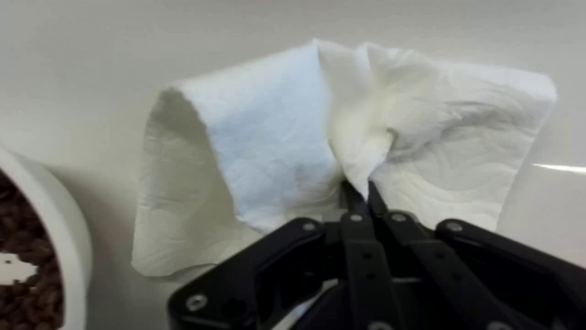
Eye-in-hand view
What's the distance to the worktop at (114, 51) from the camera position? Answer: Estimated at 17.4 centimeters.
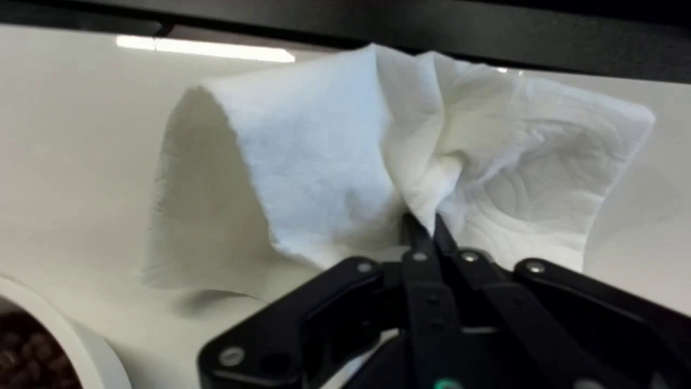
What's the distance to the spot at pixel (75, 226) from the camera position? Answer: Estimated at 21.2 centimeters.
